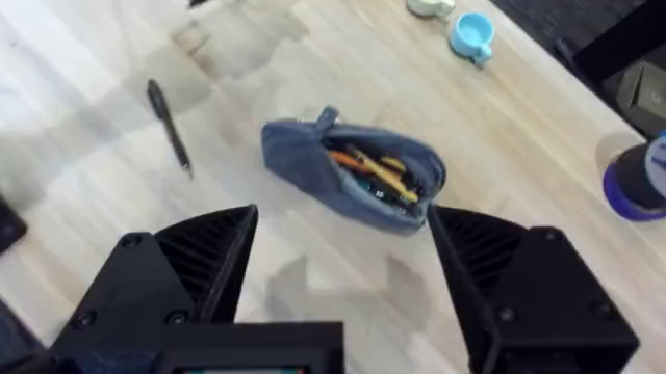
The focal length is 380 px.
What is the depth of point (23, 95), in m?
0.492
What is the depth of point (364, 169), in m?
0.482
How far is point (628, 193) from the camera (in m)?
0.520
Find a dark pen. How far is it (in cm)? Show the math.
Position in the image: (170, 127)
Edges: (149, 80), (185, 169)
Size in the image = √((185 − 149)² + (169 − 80)²) = 96 px
True size ≈ 13.0 cm
Distance from the camera = focal length × true size ÷ size in the image = 380 × 13.0 ÷ 96 = 51.5 cm
